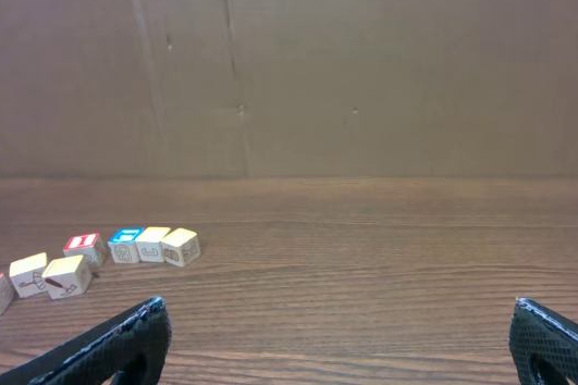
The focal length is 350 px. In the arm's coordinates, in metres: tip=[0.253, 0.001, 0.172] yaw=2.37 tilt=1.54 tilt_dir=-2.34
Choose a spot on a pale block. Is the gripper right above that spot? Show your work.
Pale block: at (65, 274)
Going straight down, the gripper lands: below the picture
Error right in the picture ≈ -0.280 m
Error up in the picture ≈ 0.209 m
Picture right, in the arm's axes = (cos(yaw), sin(yaw)) = (cos(2.37), sin(2.37)) = (-0.717, 0.697)
Picture up, in the arm's axes = (-sin(yaw), cos(yaw)) = (-0.697, -0.717)
Move = error right × picture right + error up × picture up = -0.280 × (-0.717, 0.697) + 0.209 × (-0.697, -0.717) = (0.055, -0.345) m
Goal = tip + move = (0.253, 0.001) + (0.055, -0.345) = (0.308, -0.344) m
Distance to move = √(0.055² + (-0.345)²) = 0.349 m
Lined up (within 0.02 m)? 0.349 ≥ 0.02, so no
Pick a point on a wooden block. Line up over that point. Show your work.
Wooden block: at (27, 269)
Going straight down, the gripper lands: below the picture
Error right in the picture ≈ -0.322 m
Error up in the picture ≈ 0.213 m
Picture right, in the arm's axes = (cos(yaw), sin(yaw)) = (cos(2.37), sin(2.37)) = (-0.717, 0.697)
Picture up, in the arm's axes = (-sin(yaw), cos(yaw)) = (-0.697, -0.717)
Move = error right × picture right + error up × picture up = -0.322 × (-0.717, 0.697) + 0.213 × (-0.697, -0.717) = (0.082, -0.377) m
Goal = tip + move = (0.253, 0.001) + (0.082, -0.377) = (0.335, -0.376) m
Distance to move = √(0.082² + (-0.377)²) = 0.386 m
Lined up to begin with (within 0.02 m)? 0.386 ≥ 0.02, so no
